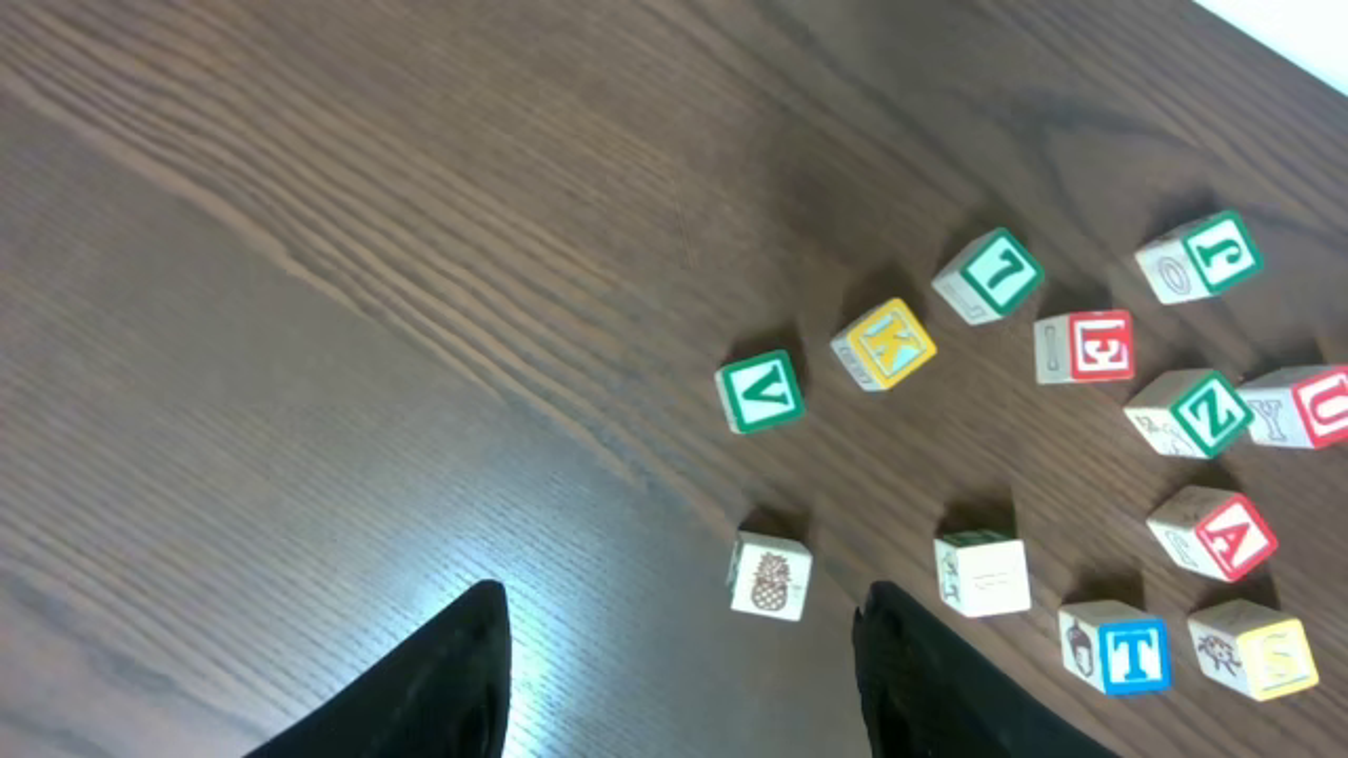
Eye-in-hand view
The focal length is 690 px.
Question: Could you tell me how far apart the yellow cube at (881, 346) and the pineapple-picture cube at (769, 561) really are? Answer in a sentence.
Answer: The segment joining the yellow cube at (881, 346) and the pineapple-picture cube at (769, 561) has a length of 10.5cm.

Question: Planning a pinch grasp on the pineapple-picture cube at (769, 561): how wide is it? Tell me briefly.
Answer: Measured across, the pineapple-picture cube at (769, 561) comes to 3.3cm.

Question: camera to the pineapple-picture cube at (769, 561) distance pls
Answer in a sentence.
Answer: The camera is separated from the pineapple-picture cube at (769, 561) by 29.3cm.

